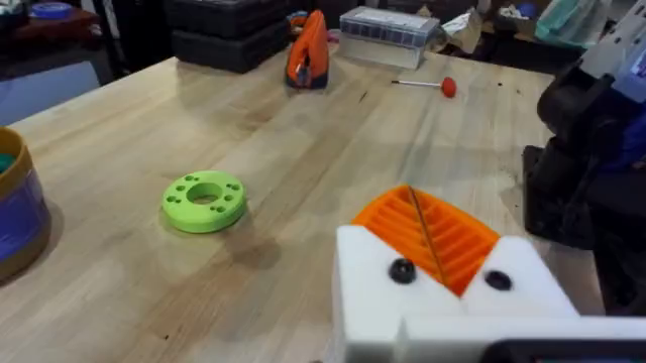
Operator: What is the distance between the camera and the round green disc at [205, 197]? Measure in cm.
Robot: 43 centimeters
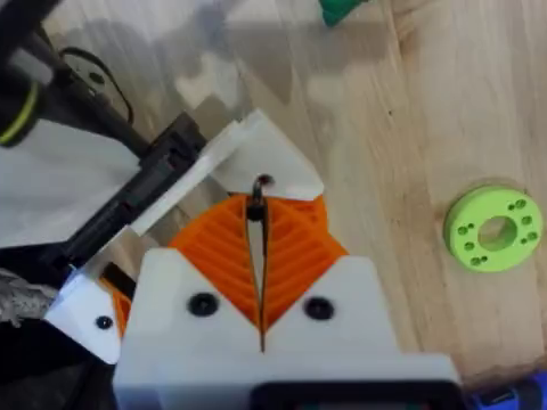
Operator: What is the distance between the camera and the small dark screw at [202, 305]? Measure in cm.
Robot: 14 centimeters
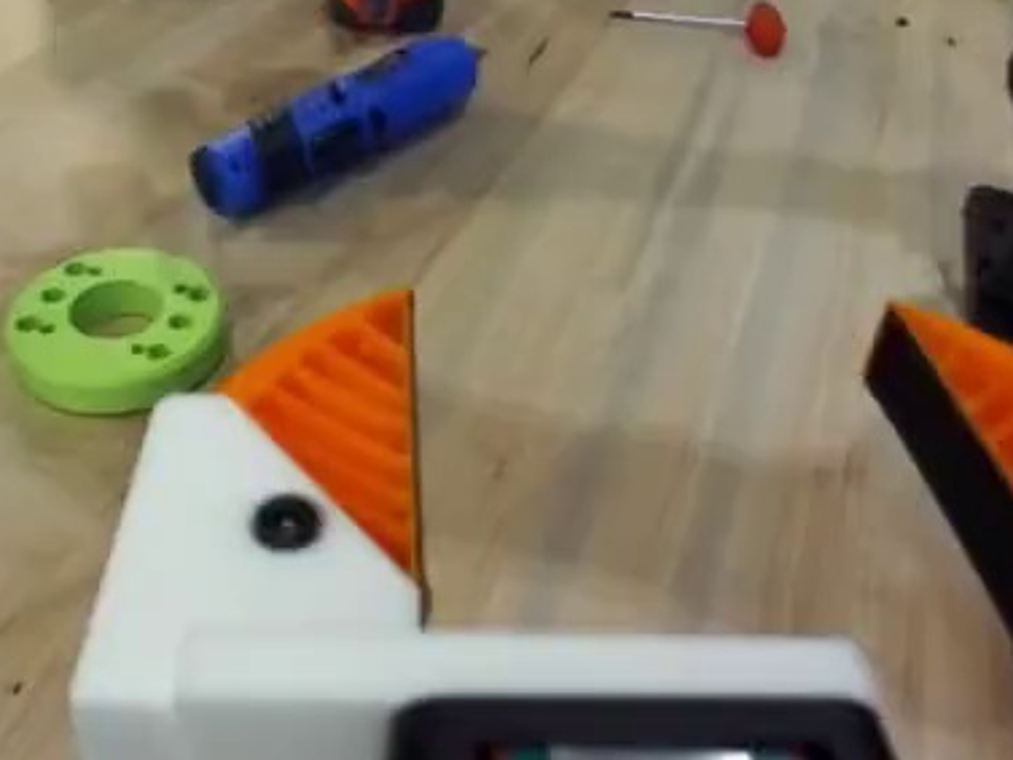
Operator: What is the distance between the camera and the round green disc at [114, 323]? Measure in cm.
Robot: 42 centimeters
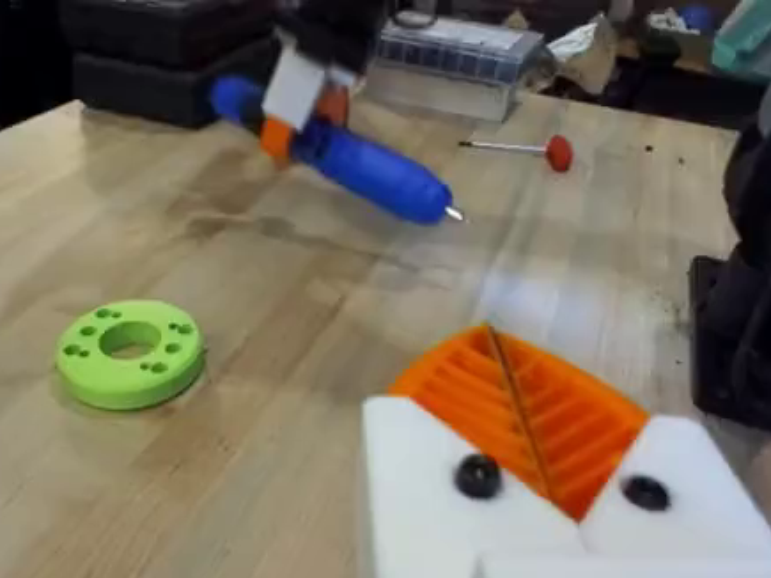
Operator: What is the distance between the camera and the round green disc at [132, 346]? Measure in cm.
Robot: 42 centimeters
